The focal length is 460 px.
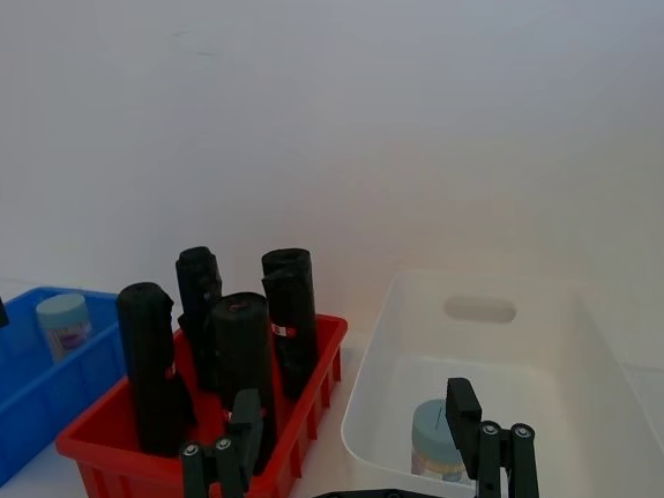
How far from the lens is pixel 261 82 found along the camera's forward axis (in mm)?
541

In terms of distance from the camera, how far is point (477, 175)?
19.81 inches

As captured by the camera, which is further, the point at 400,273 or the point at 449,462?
the point at 400,273

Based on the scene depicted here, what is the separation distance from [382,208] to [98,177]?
1.354ft

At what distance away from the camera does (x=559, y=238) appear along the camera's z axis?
500 mm

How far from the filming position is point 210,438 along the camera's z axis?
1.459 ft

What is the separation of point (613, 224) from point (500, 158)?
0.140 metres

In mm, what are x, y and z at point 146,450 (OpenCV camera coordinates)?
(-166, 180, 405)

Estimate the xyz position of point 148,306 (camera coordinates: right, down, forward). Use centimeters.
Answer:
(-14.3, 4.5, 35.7)

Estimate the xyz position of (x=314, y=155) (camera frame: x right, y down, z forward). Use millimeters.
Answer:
(-20, -113, 552)

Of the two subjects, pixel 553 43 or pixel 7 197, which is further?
pixel 7 197

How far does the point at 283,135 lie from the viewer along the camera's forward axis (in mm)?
555

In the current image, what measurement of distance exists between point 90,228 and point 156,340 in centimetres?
41.2

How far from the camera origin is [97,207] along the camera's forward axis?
0.678 meters

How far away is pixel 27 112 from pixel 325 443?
0.610 meters

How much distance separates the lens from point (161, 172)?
0.625 metres

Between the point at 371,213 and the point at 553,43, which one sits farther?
the point at 371,213

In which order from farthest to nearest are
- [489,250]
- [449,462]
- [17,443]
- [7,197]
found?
1. [7,197]
2. [489,250]
3. [17,443]
4. [449,462]

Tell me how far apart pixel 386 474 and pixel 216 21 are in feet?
1.664

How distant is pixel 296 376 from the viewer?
462 millimetres

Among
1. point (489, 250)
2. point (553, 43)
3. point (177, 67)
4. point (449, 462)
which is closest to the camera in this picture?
point (449, 462)

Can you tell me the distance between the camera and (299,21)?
0.503 meters

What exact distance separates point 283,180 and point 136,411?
12.23 inches
